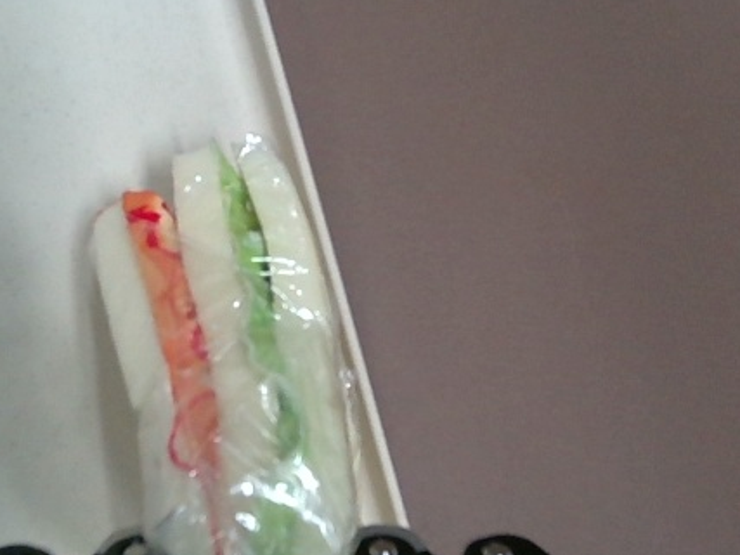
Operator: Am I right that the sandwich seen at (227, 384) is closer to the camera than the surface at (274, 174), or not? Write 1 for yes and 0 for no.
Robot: 1
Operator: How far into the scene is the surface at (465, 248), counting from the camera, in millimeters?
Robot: That's 227 millimeters.
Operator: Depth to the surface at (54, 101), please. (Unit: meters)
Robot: 0.178 meters, roughly.
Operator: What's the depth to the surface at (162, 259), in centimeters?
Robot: I'd estimate 14.6 centimeters.
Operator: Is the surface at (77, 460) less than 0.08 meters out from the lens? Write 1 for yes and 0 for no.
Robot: 0
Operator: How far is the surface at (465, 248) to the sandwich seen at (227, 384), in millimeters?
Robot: Looks like 120 millimeters.
